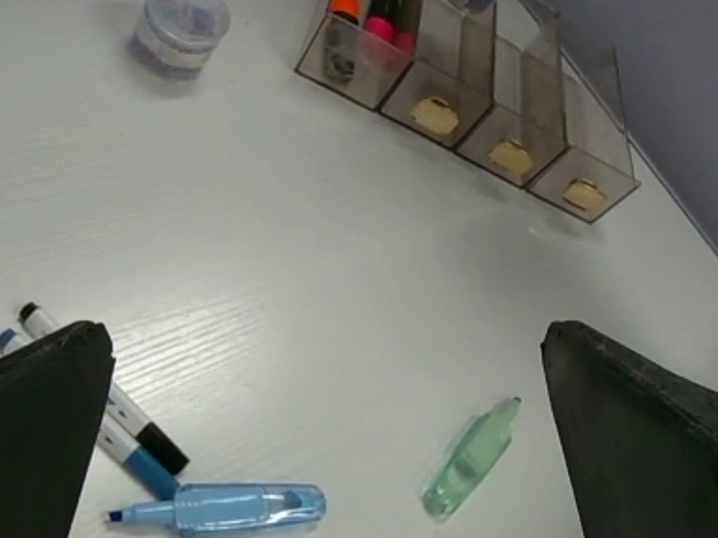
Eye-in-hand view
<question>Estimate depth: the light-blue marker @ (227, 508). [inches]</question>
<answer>15.2 inches</answer>
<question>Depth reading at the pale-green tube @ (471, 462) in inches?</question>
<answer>19.0 inches</answer>
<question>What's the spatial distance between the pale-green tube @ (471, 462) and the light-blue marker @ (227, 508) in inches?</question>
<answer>6.8 inches</answer>
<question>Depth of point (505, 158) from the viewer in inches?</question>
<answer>25.4 inches</answer>
